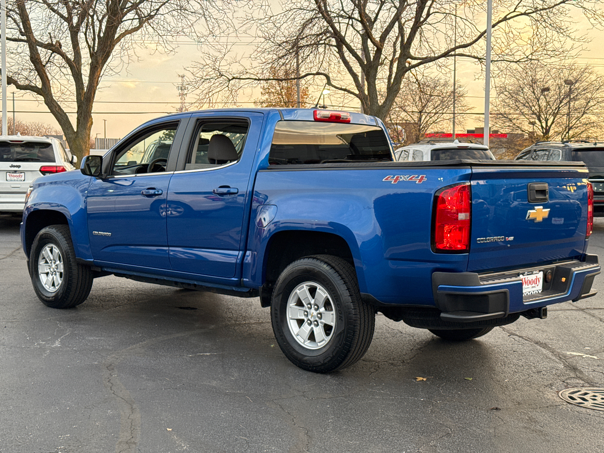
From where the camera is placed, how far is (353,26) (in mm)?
25641

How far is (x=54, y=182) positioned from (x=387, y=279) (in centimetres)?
414

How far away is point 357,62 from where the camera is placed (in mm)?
27031

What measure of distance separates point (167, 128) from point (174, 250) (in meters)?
1.20

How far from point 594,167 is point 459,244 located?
38.6 ft

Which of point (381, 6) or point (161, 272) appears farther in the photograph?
point (381, 6)

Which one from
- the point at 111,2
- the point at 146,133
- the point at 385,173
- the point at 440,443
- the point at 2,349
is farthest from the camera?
the point at 111,2

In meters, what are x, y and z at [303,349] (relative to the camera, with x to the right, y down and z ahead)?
(0.01, 0.91, 4.87)

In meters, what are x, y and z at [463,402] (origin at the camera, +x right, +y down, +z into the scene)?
(1.05, 1.14, 4.26)

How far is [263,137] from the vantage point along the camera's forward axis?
5.30m

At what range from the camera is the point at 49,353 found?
17.0 ft

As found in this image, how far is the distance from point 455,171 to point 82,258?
4071mm

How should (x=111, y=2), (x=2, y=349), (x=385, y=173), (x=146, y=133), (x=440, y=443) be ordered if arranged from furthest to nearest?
(x=111, y=2) → (x=146, y=133) → (x=2, y=349) → (x=385, y=173) → (x=440, y=443)

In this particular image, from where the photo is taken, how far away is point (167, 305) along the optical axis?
23.5 ft

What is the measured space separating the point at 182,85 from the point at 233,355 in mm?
21368

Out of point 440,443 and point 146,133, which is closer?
point 440,443

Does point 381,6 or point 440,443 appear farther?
point 381,6

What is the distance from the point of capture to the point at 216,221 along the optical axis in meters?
5.33

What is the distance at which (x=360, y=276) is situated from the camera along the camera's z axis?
4438 millimetres

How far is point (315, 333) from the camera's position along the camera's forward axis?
4836 millimetres

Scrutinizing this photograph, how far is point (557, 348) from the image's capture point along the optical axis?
5562mm

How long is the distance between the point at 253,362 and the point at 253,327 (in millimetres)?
1171

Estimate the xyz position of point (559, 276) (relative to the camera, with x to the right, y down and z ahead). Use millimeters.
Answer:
(1795, 349, 4582)
